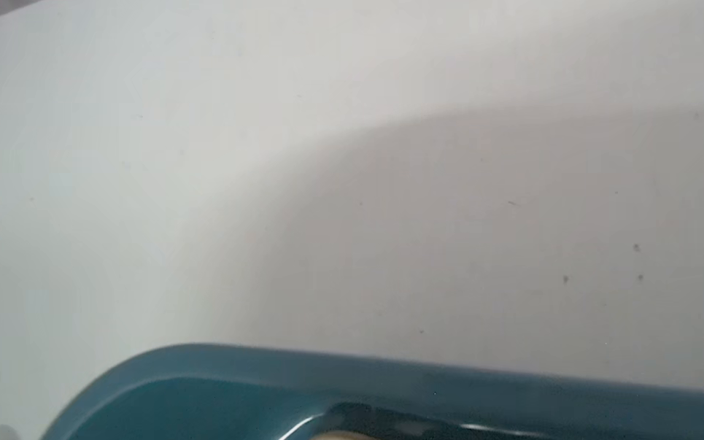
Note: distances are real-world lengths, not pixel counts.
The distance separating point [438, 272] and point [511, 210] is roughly 2.7 cm.
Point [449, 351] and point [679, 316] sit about 5.7 cm from each other.
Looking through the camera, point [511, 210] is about 13.7 cm away.
